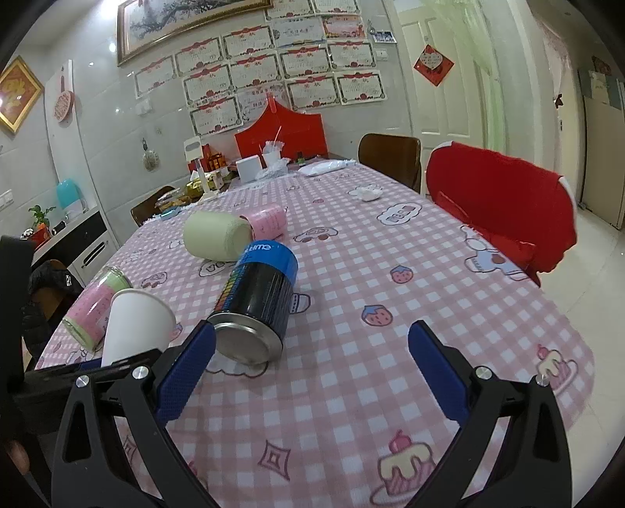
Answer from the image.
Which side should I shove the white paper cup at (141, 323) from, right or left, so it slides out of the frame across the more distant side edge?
left
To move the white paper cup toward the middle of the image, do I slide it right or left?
right
